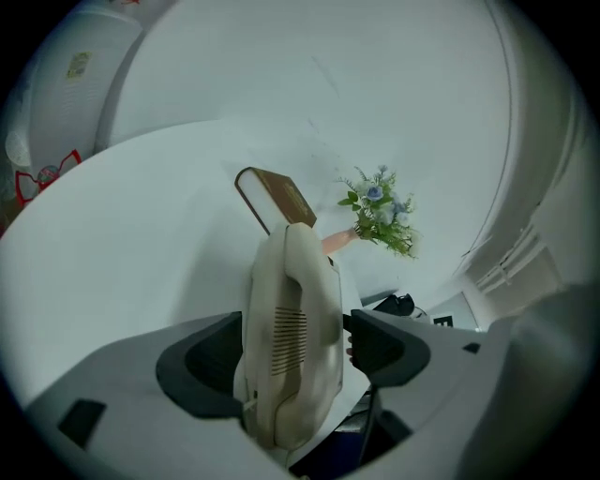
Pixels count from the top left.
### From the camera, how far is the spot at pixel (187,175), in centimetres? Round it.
About 15 centimetres

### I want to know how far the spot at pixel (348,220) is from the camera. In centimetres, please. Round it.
About 61 centimetres

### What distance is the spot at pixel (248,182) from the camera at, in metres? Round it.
About 0.22 metres

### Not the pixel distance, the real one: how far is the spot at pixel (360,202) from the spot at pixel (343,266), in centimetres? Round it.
About 42 centimetres

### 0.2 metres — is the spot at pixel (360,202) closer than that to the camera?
No

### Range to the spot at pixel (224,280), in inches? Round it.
About 5 inches

